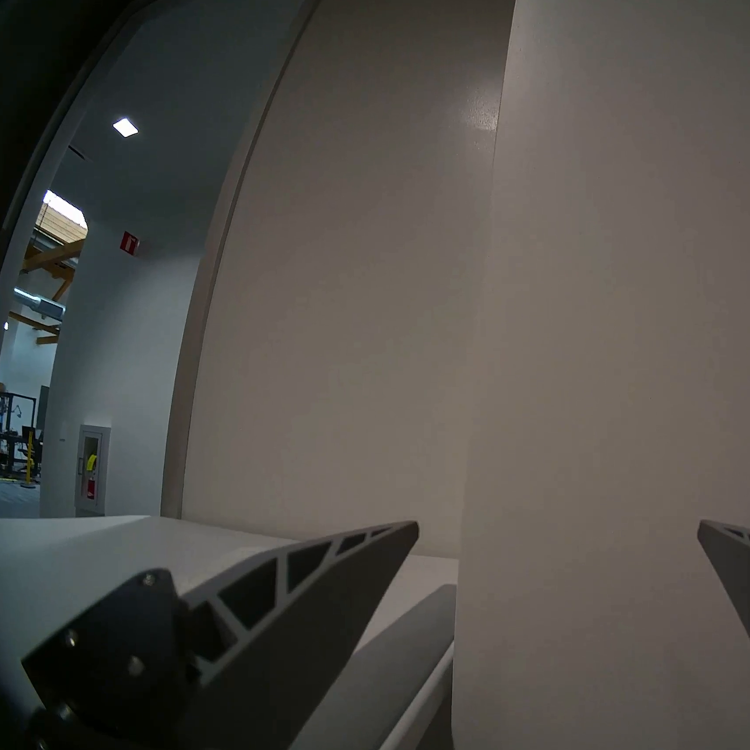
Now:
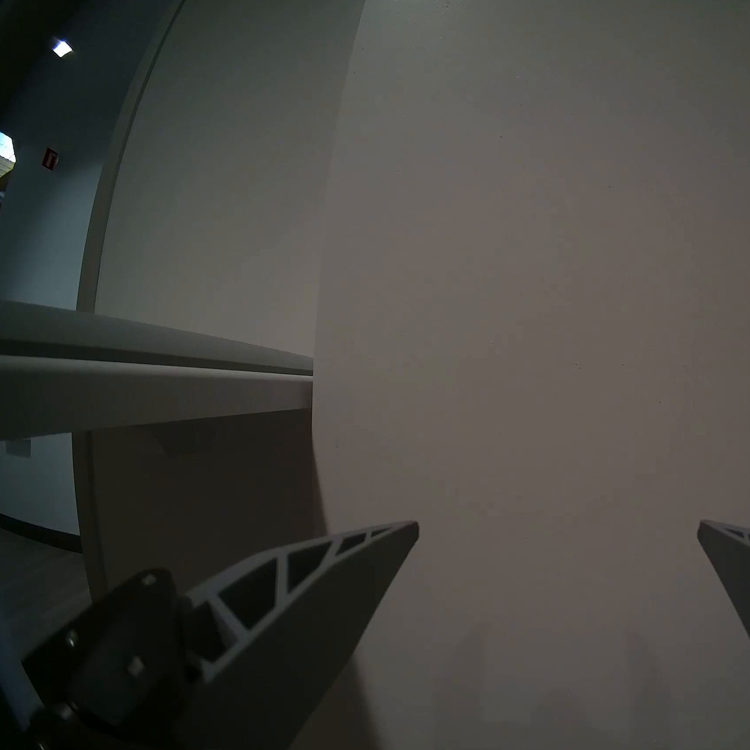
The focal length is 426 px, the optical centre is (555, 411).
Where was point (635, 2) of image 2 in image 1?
out of view
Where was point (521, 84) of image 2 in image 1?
[669, 330]
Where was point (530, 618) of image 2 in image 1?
out of view
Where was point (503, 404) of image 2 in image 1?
[658, 699]
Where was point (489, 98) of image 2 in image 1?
[635, 349]
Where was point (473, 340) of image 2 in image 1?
[626, 632]
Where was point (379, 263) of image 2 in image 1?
[522, 546]
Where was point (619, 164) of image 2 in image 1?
out of view
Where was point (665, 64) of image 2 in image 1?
out of view
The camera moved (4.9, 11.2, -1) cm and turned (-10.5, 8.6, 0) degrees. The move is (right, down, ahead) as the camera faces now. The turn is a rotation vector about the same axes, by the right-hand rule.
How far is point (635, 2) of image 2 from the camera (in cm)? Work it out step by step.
Match in image 1: out of view, so can't triangulate
Depth ≈ 24.5 cm
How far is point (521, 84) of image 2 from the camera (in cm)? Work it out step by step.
Match in image 1: (669, 330)
Lens distortion: too large to triangulate
Depth ≈ 23.7 cm
